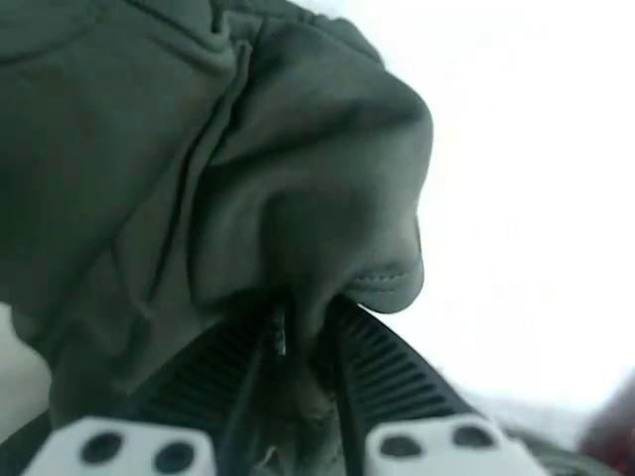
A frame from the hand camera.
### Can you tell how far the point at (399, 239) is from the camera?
13.7cm

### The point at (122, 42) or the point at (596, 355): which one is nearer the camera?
The point at (122, 42)

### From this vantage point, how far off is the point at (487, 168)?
13.9cm

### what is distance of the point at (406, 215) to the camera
13.6cm

